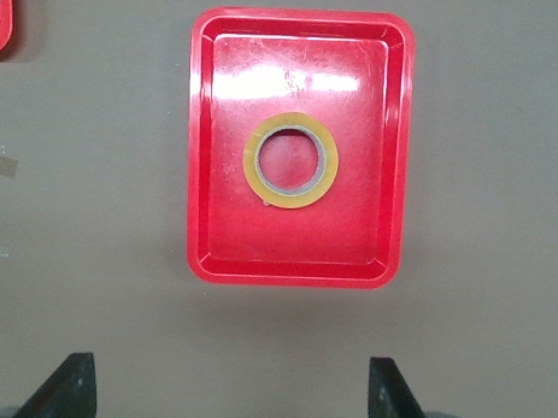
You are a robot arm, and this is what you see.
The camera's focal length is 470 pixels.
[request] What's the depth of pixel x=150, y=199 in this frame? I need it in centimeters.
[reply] Somewhere near 59.5 cm.
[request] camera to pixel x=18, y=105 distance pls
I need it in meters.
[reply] About 0.574 m.
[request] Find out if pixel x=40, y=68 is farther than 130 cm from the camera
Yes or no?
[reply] no
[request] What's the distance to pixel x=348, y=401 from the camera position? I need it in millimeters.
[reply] The depth is 640 mm.
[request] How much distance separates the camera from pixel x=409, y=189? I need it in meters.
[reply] I'd say 0.603 m.
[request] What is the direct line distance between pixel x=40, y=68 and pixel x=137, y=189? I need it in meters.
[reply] The distance is about 0.193 m.
